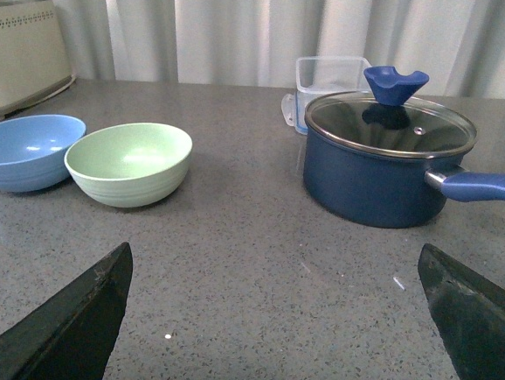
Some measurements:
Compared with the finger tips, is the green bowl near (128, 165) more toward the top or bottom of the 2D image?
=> The green bowl near (128, 165) is nearer the top of the 2D image than the finger tips.
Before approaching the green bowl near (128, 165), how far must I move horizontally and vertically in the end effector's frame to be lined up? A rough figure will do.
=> Shift 15cm to the left and 14cm down.
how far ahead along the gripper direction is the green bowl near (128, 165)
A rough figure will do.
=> 31cm.
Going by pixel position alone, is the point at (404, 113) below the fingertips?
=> No.
